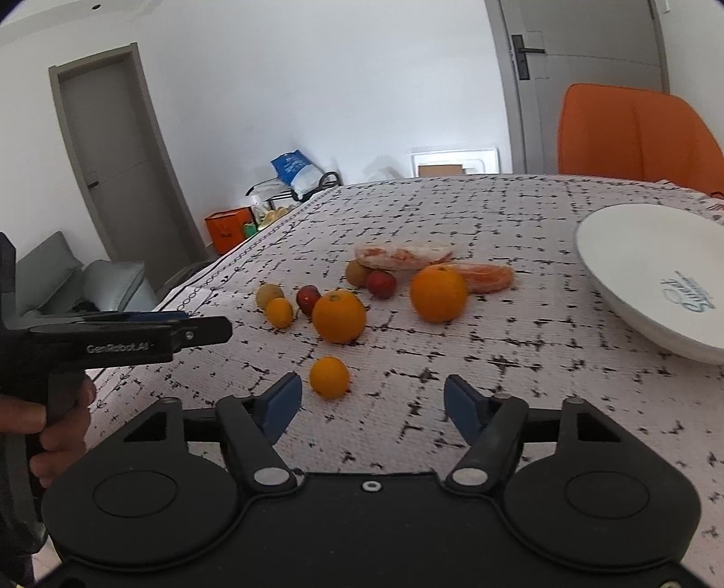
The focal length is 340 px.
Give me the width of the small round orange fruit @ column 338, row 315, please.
3 cm
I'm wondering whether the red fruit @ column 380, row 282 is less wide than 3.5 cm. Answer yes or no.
Yes
